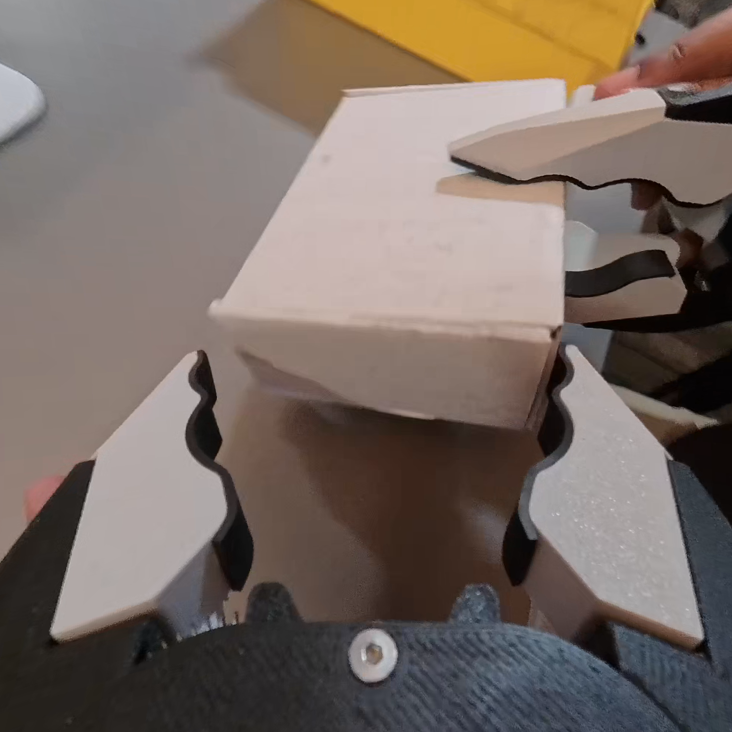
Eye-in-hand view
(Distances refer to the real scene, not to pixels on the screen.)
Tell me the distance between point (322,513) and point (91,130). -> Around 27.5 cm, point to point.
Tell me the distance between point (553,366) and point (227,475). -> Around 9.1 cm, point to point.
Tell me the distance between point (127,84) and point (236,447). -> Around 26.7 cm, point to point.
Which has more distance from the camera: point (553,366) or point (127,84)? -> Probably point (127,84).
Estimate how far from the lens point (91,130) is. -> Maybe 26.6 cm.
Which object has the greater depth, point (322,513) or point (227,475)? -> That's point (322,513).
